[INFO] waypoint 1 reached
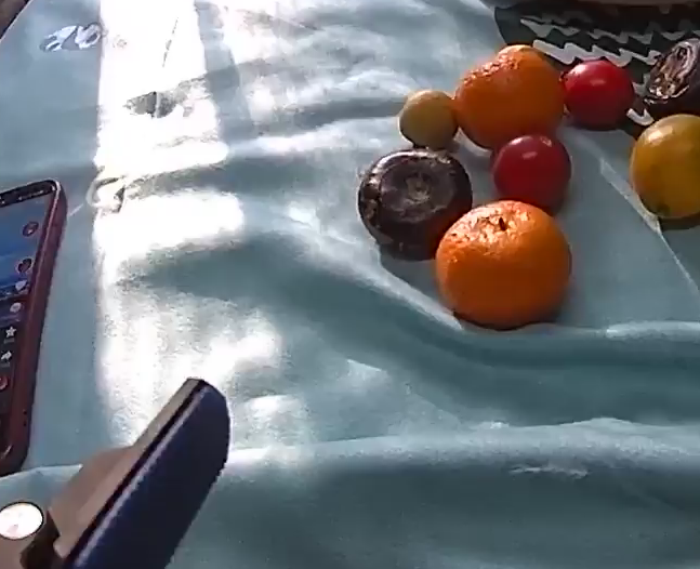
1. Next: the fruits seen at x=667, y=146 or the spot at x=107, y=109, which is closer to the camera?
the fruits seen at x=667, y=146
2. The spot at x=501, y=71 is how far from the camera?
0.249 m
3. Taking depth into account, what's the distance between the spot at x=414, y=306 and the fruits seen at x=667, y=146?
0.108 m
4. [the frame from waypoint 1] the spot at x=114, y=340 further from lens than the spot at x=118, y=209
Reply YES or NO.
NO
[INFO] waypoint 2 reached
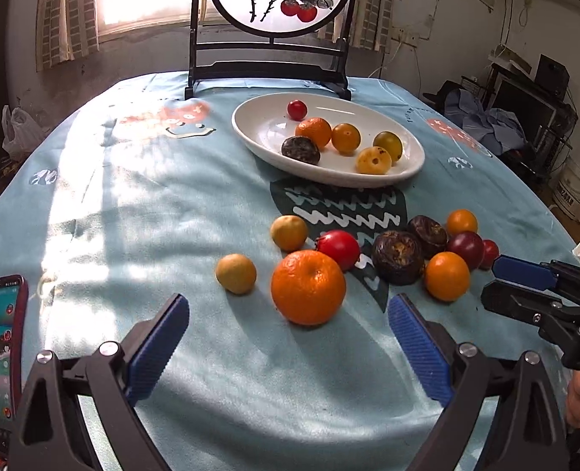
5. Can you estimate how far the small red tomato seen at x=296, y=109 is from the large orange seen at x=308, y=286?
0.303 m
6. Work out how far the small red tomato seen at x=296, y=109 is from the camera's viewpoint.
0.354 m
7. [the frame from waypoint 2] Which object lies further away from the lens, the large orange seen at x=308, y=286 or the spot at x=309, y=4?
the spot at x=309, y=4
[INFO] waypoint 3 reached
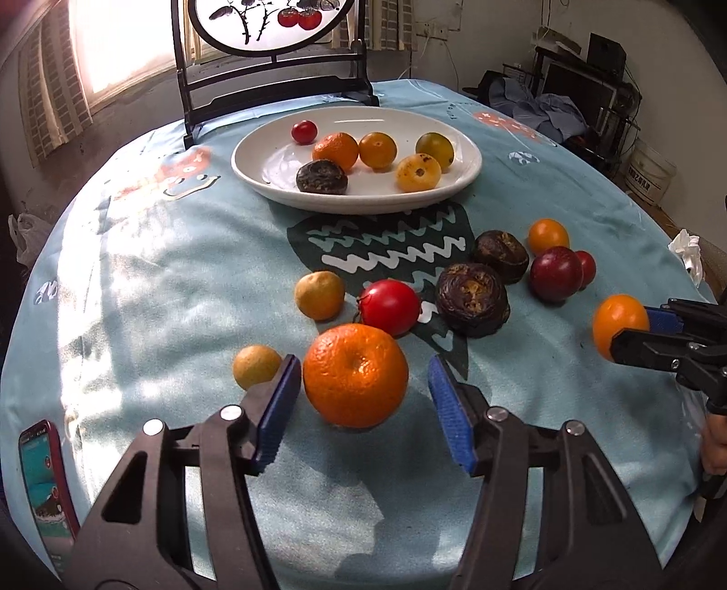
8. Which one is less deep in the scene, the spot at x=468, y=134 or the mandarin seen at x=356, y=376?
the mandarin seen at x=356, y=376
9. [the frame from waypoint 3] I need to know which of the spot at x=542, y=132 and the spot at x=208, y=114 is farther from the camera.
the spot at x=542, y=132
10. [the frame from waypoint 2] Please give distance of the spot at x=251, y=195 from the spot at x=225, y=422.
0.191 m
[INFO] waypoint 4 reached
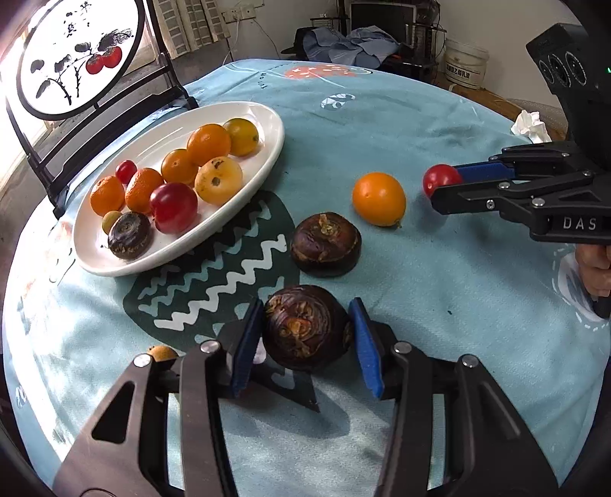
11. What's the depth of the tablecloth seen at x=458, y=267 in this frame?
0.132 m
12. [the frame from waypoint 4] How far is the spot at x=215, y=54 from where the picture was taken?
0.796 m
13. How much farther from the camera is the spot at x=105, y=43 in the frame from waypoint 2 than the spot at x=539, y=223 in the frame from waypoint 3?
0.502 m
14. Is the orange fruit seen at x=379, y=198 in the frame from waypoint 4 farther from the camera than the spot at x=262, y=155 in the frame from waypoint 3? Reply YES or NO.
NO
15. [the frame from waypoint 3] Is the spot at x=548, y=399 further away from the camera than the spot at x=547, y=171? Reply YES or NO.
NO
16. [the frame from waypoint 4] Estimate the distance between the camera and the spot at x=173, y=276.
0.155 m
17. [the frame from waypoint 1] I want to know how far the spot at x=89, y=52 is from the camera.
0.406 m
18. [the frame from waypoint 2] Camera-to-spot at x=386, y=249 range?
0.189 m
